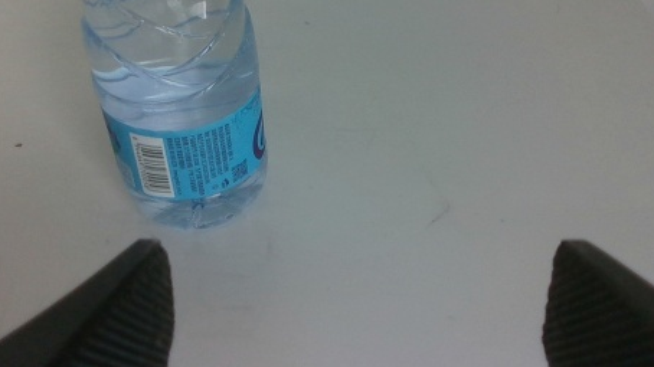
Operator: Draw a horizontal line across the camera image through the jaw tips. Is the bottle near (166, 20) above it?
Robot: yes
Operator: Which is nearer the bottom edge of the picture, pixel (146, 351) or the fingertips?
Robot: pixel (146, 351)
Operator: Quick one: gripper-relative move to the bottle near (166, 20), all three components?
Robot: left by 62 millimetres, then up by 23 millimetres, then forward by 120 millimetres
